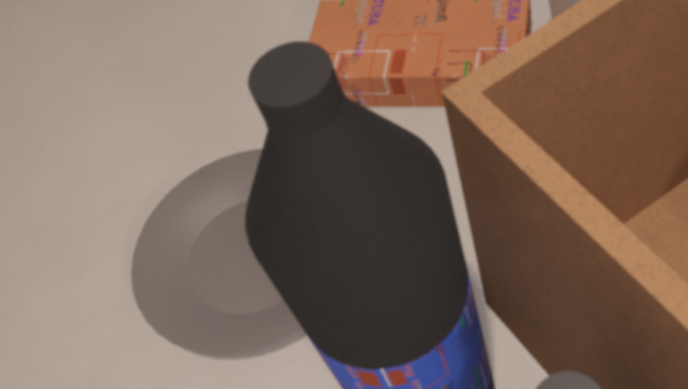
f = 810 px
**What depth does the camera see point (x=655, y=207) at?**
around 562 millimetres

**Point (x=128, y=359) and point (x=411, y=214): distance?**
around 359 millimetres

**Report the depth value at the box @ (x=416, y=43).**
around 661 millimetres

